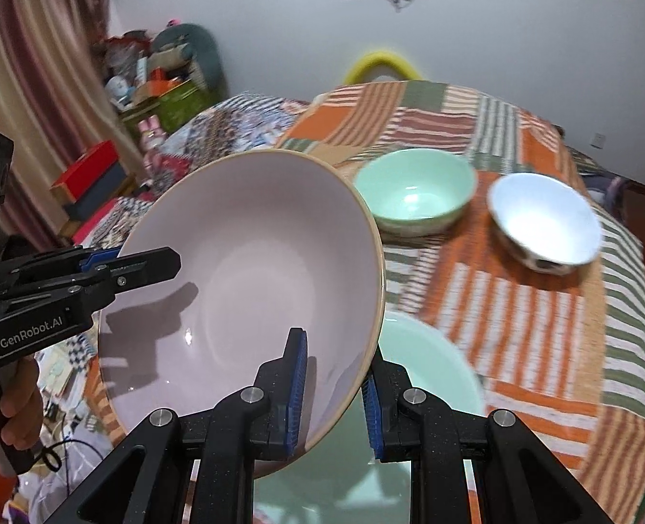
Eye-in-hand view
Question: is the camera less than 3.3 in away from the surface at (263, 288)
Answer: no

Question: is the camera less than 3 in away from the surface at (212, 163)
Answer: no

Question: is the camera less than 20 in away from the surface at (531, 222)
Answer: yes

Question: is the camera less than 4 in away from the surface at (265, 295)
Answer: no

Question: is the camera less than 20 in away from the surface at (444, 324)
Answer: yes

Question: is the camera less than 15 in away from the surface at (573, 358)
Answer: yes

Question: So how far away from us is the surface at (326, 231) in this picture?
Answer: I'd estimate 5.6 in.

